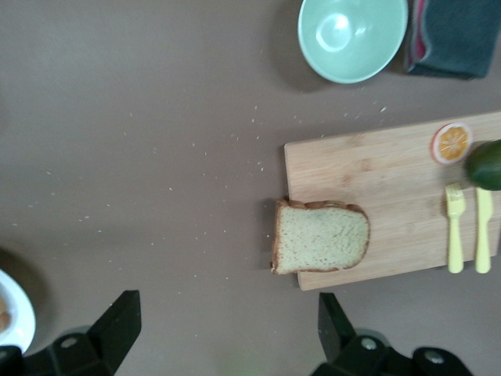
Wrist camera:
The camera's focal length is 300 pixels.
- Which side of the fingers is the bread slice near (321, 235) on, and how far over (m)?
- 0.114 metres right, roughly.
- In the approach direction, what's the distance between the fingertips and the bread slice near (321, 235) (m)?
- Roughly 0.271 metres.
